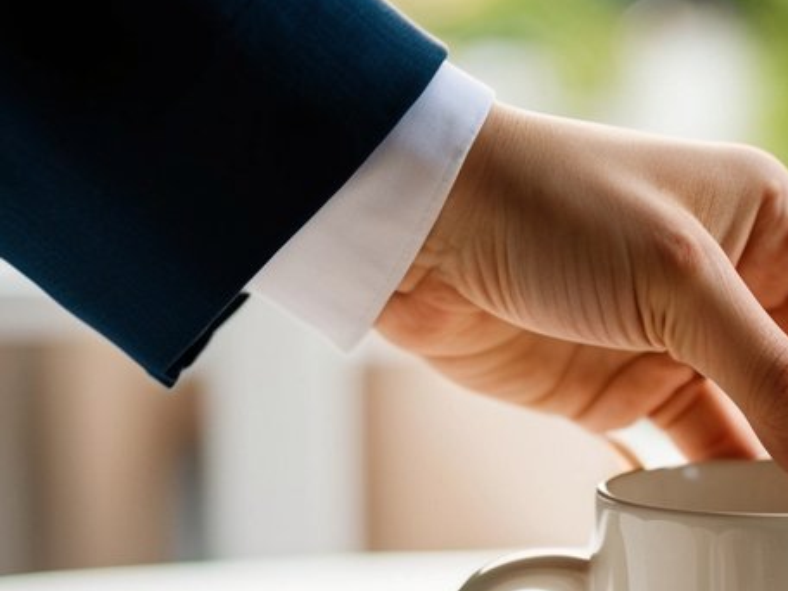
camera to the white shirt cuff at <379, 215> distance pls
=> approx. 63.1 cm
